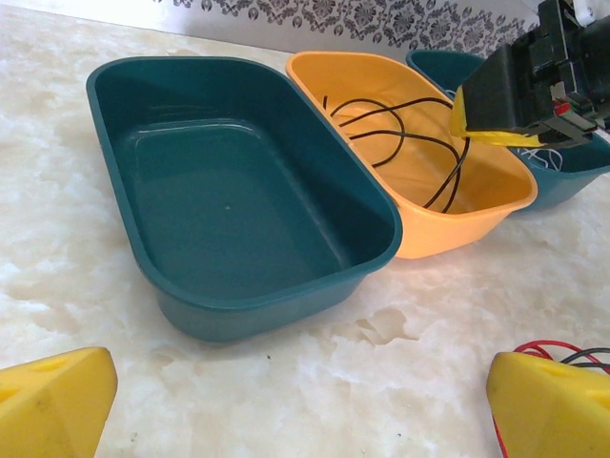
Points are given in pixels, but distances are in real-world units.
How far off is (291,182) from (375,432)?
20.6 cm

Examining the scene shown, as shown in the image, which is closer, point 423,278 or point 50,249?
point 50,249

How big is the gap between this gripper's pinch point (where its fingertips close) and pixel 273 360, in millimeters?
144

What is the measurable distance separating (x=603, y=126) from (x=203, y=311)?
26.7 centimetres

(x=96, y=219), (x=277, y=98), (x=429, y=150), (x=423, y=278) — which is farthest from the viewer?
(x=429, y=150)

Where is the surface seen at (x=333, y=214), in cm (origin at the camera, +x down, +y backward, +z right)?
(-1.4, -30.1, 2.8)

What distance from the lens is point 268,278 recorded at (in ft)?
0.870

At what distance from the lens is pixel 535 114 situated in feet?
0.774

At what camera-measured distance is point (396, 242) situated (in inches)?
8.91

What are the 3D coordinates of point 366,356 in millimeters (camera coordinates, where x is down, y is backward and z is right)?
(81, -245, 44)

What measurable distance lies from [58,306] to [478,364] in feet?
0.904

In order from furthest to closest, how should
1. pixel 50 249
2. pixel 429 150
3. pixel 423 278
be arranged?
pixel 429 150 > pixel 423 278 > pixel 50 249

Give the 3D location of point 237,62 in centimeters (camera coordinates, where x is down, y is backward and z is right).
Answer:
(-15.3, -33.6, -5.5)

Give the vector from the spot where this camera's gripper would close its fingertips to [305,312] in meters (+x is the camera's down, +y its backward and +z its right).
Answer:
(0.015, -0.137, 0.003)

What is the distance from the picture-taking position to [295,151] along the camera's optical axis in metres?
0.335

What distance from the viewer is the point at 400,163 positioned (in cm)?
40.0

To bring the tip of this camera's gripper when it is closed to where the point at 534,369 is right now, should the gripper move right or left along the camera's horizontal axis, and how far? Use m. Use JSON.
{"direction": "right", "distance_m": 0.050}

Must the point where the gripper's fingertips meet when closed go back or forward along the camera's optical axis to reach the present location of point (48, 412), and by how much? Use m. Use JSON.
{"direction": "back", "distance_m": 0.022}

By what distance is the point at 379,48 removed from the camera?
0.549m

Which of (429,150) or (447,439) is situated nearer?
(447,439)

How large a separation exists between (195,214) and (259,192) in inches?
2.34

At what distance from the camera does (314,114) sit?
0.306 m

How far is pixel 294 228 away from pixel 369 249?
0.066 m

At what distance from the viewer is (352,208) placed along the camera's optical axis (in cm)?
28.1

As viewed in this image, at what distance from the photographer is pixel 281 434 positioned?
202 mm

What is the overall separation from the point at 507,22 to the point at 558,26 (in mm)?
418

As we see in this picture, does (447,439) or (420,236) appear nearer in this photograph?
(447,439)
